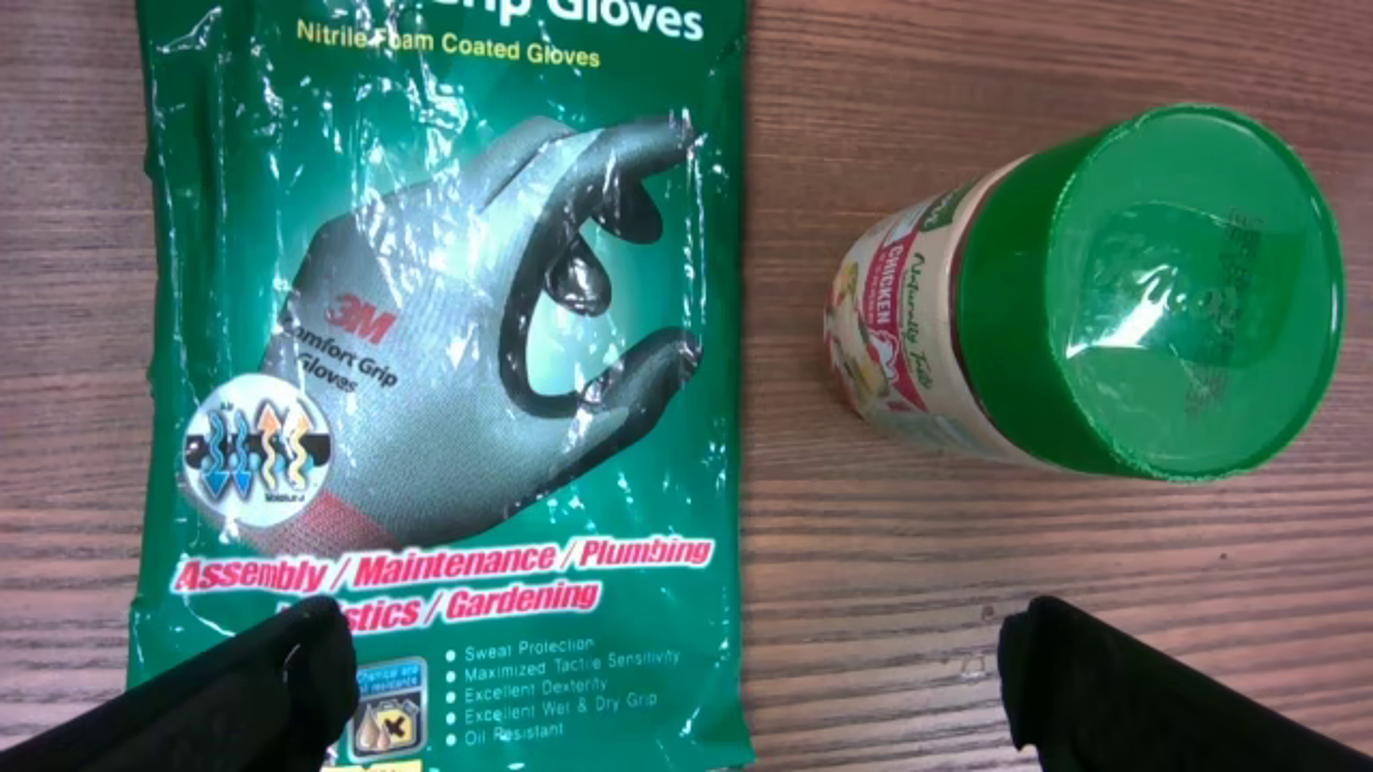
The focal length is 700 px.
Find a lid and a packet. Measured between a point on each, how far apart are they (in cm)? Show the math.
Lid: pixel (1150, 281), depth ~ 11.8 cm
Packet: pixel (445, 170), depth ~ 15.3 cm
Gap in the image plane ~ 13.6 cm
Depth gap = 15.3 - 11.8 = 3.5 cm
Total distance = sqrt(gap in the image plane**2 + depth gap**2) = sqrt(13.6**2 + 3.5**2) = 14.0 cm
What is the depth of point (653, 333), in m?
0.17
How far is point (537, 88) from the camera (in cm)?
15.7
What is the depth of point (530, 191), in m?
0.16
